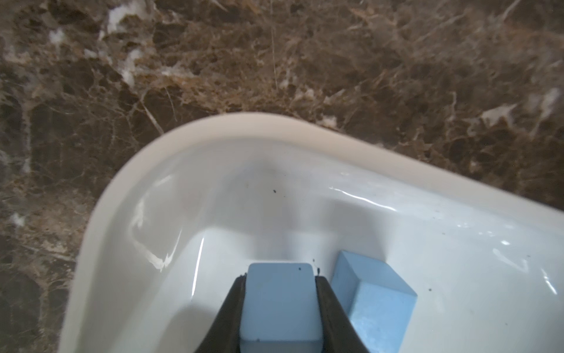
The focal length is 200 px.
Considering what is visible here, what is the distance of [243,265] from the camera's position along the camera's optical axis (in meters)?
0.120

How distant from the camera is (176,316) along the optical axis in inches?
4.67

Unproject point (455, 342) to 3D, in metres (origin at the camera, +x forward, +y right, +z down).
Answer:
(0.125, 0.112, 0.099)

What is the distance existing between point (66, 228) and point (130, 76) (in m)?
0.097

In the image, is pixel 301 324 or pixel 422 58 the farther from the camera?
pixel 422 58

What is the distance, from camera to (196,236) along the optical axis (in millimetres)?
118

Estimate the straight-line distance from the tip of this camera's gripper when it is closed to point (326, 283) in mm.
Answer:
22

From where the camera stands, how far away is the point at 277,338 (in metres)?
0.068

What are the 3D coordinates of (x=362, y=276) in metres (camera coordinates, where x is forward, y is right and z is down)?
(0.095, 0.040, 0.045)

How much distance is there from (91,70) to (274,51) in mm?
105

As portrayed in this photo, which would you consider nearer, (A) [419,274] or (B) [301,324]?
(B) [301,324]

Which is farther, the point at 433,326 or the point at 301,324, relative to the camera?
the point at 433,326

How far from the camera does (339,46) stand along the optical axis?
0.358 feet

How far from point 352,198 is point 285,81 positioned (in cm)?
7.3

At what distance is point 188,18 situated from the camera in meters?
0.108

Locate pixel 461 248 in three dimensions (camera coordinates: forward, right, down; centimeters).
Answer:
(11.7, 10.8, 4.1)

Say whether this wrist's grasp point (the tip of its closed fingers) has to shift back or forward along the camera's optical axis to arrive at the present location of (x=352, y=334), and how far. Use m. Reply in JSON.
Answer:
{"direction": "back", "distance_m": 0.033}

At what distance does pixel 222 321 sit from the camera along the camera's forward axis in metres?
0.067

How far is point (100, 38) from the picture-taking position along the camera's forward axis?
110mm

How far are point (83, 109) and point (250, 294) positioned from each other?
0.135m

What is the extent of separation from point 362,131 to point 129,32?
141 mm

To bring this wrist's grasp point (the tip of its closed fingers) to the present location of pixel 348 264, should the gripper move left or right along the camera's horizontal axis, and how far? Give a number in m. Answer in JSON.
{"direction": "right", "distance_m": 0.036}

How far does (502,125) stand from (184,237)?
19.5 centimetres

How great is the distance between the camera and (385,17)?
0.353 ft

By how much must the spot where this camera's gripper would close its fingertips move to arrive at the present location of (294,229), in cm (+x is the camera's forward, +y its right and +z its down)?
(2.2, 0.9, -2.1)
